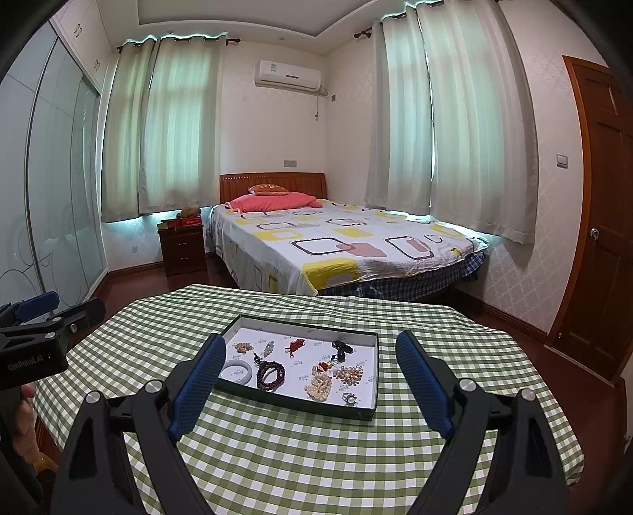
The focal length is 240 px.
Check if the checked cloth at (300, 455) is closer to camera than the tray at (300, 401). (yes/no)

Yes

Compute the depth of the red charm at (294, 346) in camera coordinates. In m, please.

0.500

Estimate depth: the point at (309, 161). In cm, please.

285.5

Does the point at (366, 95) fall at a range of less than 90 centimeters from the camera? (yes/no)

No

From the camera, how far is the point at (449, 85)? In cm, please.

118.2

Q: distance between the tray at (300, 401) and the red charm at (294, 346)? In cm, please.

17.8

